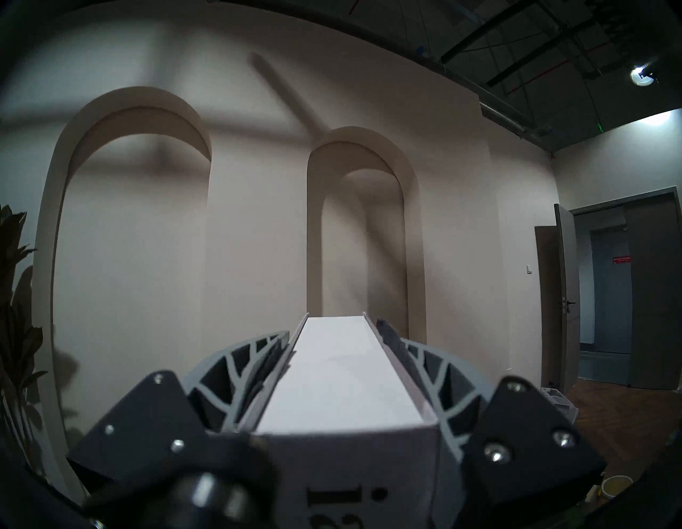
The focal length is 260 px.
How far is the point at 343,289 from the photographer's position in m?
1.629

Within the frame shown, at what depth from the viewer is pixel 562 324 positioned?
95.46 inches

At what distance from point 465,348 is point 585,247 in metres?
3.588

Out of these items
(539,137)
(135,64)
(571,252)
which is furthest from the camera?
(539,137)

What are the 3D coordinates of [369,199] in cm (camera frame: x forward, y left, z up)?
(177.6, -21.7, 45.5)

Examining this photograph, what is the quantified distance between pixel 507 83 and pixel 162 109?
160.90 inches

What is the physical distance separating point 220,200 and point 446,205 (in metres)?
1.461

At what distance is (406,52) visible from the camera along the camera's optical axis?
6.100 ft

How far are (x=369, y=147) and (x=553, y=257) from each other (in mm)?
2523

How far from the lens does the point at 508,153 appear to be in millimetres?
2633

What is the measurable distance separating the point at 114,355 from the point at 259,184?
1.111 metres

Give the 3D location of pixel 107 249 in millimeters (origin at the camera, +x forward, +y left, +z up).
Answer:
(1130, 1141, 83)

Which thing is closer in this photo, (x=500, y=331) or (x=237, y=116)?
(x=237, y=116)

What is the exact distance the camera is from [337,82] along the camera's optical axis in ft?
5.085

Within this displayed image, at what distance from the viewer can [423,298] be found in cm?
164.9

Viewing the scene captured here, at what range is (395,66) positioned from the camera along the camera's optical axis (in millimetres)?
1778

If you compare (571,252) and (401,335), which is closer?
(401,335)

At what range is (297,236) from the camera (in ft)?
4.391

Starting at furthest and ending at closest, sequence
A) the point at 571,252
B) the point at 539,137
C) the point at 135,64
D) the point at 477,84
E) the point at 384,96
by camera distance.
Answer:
1. the point at 539,137
2. the point at 571,252
3. the point at 477,84
4. the point at 384,96
5. the point at 135,64

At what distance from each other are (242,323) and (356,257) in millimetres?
823

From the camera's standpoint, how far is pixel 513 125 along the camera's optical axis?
2.661 meters

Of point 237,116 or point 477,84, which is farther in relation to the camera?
point 477,84

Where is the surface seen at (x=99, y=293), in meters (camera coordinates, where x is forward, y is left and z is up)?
(1.097, 1.163, -0.133)
